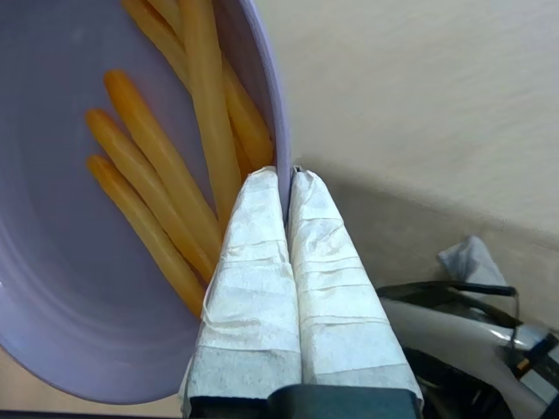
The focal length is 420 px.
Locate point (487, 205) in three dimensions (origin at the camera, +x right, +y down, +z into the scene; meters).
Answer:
(0.129, -0.002, 0.277)

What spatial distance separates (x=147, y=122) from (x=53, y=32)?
0.064 m

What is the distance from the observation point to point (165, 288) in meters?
0.171

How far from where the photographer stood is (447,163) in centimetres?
27.9

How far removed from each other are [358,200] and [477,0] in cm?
14.1

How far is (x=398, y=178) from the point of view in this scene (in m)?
0.284

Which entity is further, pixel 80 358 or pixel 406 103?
pixel 406 103

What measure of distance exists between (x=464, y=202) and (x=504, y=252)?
4.2cm

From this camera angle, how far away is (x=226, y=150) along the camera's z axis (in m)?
0.135

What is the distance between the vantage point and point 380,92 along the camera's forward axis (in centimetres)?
28.2

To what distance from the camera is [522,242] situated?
280 mm

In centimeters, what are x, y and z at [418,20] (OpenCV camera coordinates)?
(8.7, -12.0, 27.4)

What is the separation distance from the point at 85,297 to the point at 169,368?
0.184 feet

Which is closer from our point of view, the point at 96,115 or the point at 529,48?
the point at 96,115

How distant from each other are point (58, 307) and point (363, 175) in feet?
0.651

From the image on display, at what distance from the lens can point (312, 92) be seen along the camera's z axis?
0.288 metres

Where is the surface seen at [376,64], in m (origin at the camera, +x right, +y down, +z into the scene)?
(0.062, -0.094, 0.281)

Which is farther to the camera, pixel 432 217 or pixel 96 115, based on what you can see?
pixel 432 217

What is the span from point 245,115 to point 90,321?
0.380 ft

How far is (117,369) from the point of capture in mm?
167

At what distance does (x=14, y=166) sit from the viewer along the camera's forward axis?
0.184 m
